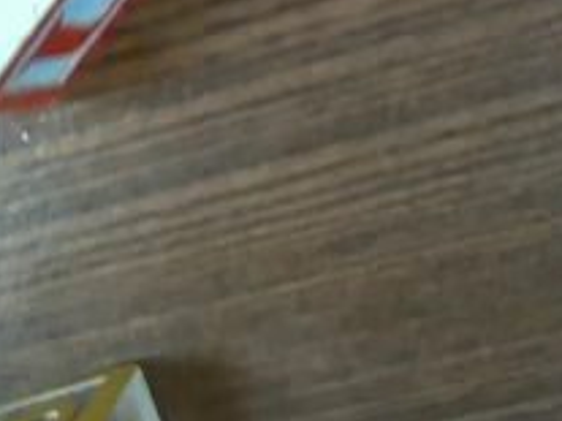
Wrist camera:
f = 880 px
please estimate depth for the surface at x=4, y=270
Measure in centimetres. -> Its depth is about 12.1 centimetres.
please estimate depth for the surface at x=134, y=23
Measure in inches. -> 4.5 inches or so.
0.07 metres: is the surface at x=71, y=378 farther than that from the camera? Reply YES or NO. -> YES
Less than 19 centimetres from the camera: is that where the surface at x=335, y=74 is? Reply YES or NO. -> YES
